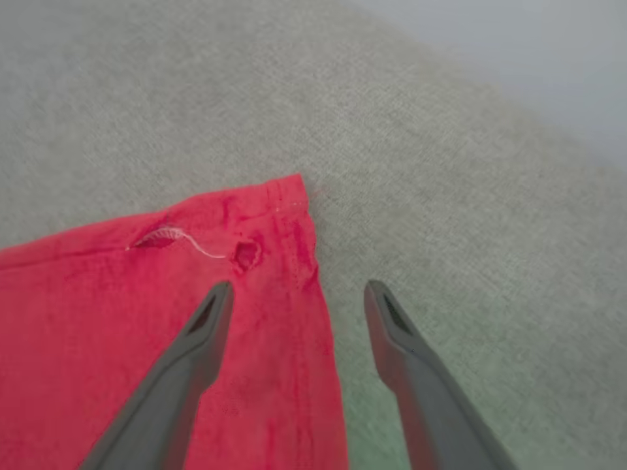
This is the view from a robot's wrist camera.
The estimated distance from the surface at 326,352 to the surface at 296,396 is 2 cm.
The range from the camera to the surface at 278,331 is 13 cm.
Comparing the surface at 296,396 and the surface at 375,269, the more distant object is the surface at 375,269.
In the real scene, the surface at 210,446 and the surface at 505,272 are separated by 15 cm, point to point.
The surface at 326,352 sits 13 cm from the camera.
